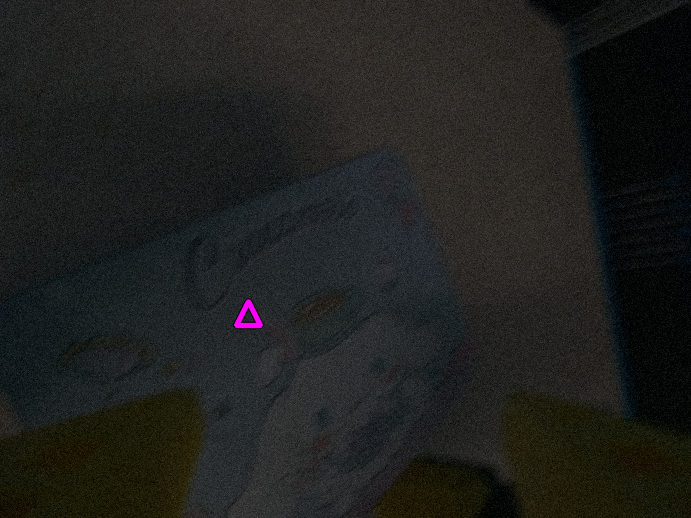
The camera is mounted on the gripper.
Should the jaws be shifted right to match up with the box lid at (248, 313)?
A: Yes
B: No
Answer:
B
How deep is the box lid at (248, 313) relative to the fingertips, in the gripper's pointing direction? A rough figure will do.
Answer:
2 inches
